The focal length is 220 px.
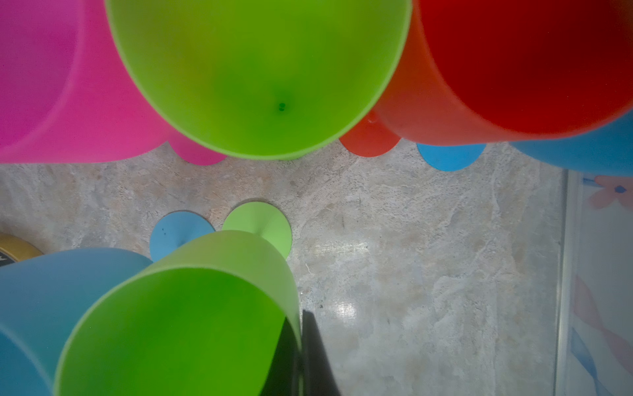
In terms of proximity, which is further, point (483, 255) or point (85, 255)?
point (483, 255)

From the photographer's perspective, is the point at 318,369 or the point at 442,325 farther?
the point at 442,325

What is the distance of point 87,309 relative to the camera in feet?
0.30

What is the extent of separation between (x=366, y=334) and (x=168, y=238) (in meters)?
0.24

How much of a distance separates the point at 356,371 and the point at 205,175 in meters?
0.27

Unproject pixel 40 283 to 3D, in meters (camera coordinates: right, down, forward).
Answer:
(-0.106, 0.033, 0.090)

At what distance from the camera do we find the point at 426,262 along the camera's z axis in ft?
0.80

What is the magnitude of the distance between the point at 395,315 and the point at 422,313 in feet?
0.10

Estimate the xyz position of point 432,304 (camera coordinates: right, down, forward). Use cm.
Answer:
(15.1, 11.3, 25.0)

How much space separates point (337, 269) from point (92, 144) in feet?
0.72

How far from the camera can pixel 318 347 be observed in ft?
0.24

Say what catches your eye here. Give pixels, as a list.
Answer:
- green wine glass [178,326]

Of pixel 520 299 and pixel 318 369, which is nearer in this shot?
pixel 318 369

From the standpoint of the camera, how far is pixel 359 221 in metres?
0.24

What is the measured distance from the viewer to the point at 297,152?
0.07 metres

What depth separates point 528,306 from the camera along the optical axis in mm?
251

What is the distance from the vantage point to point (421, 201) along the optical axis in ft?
0.77

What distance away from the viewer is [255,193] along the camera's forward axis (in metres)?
0.23
